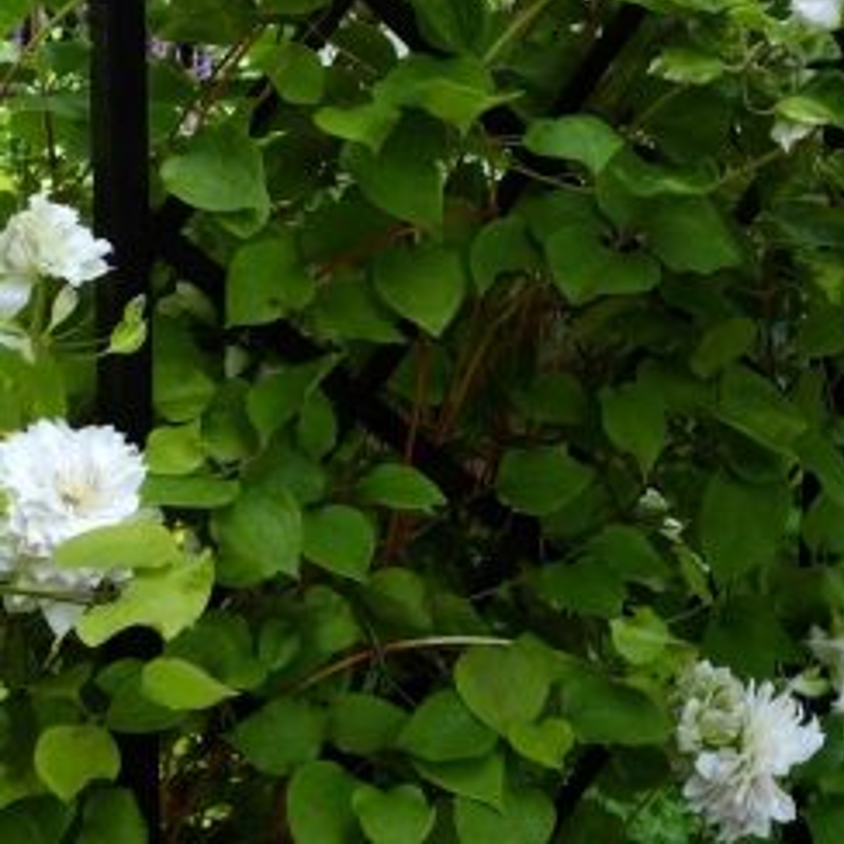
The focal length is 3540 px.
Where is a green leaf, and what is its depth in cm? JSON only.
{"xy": [153, 603], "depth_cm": 201.5}
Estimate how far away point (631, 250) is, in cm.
225.5
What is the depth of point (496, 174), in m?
2.32
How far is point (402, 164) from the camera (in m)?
2.15
